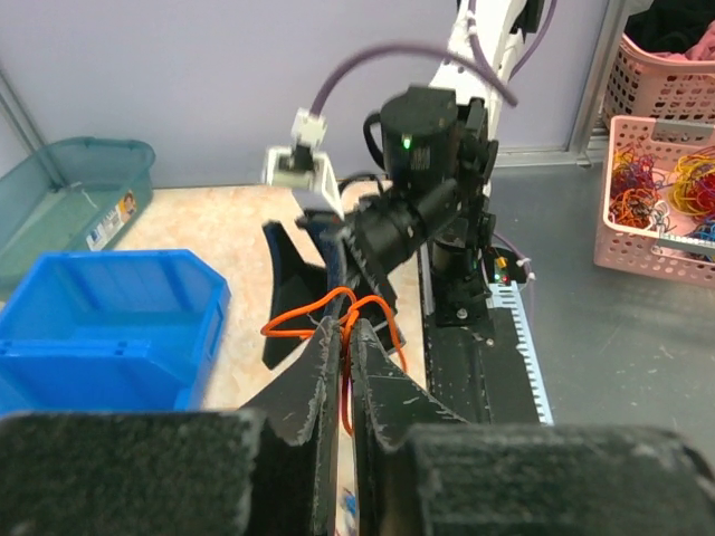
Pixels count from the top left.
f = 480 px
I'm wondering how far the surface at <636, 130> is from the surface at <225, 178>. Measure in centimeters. 71.8
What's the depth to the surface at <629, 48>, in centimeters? 77.7
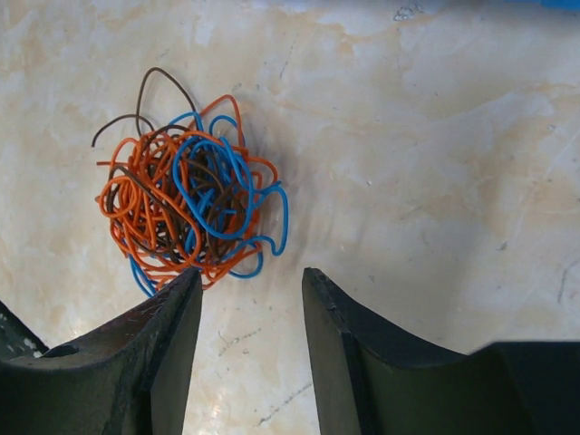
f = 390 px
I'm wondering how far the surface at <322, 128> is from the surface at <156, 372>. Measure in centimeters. 13.1
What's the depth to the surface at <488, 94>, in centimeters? 14.9
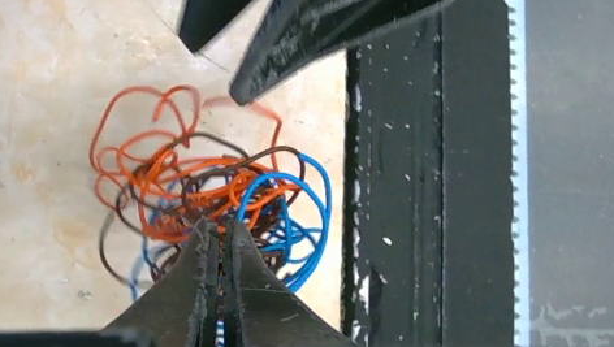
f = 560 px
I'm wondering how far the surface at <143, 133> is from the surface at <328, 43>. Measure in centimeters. 19.7
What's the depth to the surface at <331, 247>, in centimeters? 38.0
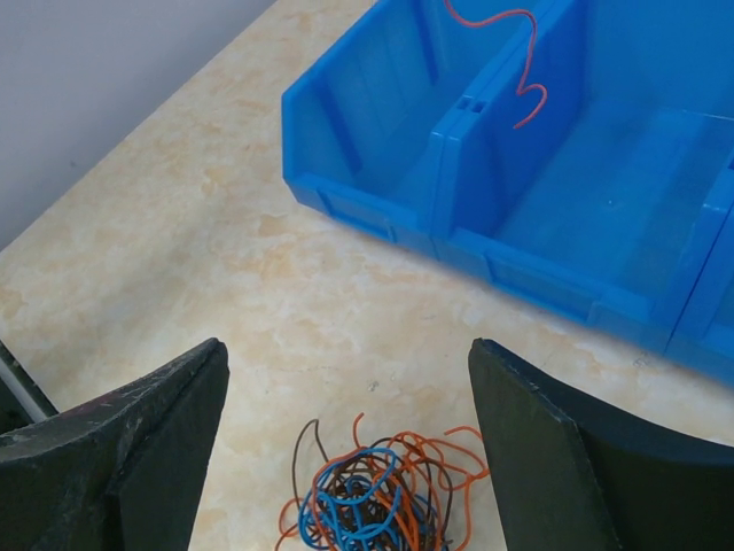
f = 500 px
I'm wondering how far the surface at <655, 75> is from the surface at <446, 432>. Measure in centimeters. 31.9
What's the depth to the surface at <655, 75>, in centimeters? 38.7
